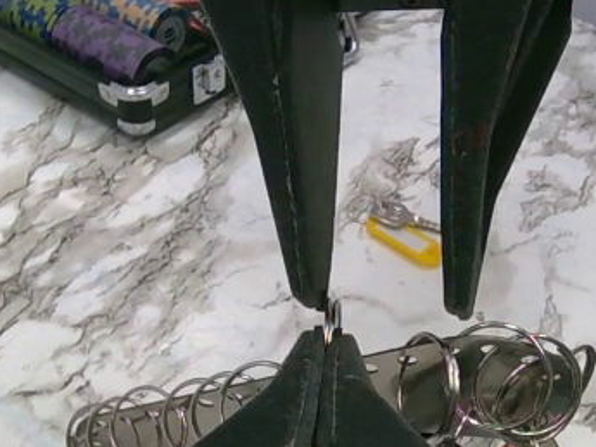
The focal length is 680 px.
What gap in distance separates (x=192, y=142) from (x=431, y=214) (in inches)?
5.91

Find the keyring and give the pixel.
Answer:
(491, 380)

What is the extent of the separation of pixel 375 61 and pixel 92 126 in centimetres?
21.9

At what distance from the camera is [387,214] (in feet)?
1.270

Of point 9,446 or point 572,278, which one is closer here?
point 9,446

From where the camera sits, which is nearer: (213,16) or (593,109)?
(213,16)

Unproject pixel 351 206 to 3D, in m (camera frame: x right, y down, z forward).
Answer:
(0.032, -0.010, 0.392)

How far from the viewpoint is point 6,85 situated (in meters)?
0.442

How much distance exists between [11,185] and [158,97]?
92mm

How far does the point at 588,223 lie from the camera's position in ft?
1.329

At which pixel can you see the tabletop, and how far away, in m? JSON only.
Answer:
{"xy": [7, 242], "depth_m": 0.343}

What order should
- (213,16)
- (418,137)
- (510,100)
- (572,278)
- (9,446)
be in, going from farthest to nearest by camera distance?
1. (418,137)
2. (572,278)
3. (9,446)
4. (510,100)
5. (213,16)

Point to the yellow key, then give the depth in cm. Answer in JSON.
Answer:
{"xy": [408, 240], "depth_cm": 37.4}

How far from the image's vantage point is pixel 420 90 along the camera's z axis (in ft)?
1.631

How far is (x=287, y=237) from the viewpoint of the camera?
14.0 centimetres

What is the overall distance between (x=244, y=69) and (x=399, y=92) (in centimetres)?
37.8

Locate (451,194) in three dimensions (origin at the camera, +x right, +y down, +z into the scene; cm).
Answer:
(2.9, -0.5, 12.6)

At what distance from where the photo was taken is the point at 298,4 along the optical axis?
133 mm

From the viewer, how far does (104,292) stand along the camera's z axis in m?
0.326

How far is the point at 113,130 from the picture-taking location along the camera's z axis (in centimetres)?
42.0
